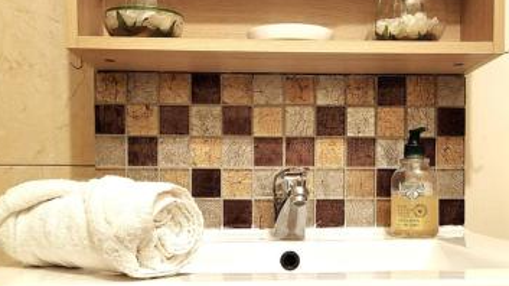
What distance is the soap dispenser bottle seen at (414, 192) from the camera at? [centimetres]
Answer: Maybe 126 centimeters.
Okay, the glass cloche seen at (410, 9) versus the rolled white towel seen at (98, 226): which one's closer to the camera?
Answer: The closer one is the rolled white towel.
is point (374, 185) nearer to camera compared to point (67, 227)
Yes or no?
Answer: no
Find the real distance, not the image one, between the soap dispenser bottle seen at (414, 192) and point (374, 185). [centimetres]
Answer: I'd say 10 centimeters.
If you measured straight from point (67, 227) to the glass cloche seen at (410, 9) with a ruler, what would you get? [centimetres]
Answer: Around 62 centimeters.
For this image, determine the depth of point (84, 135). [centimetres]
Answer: I'd say 132 centimeters.
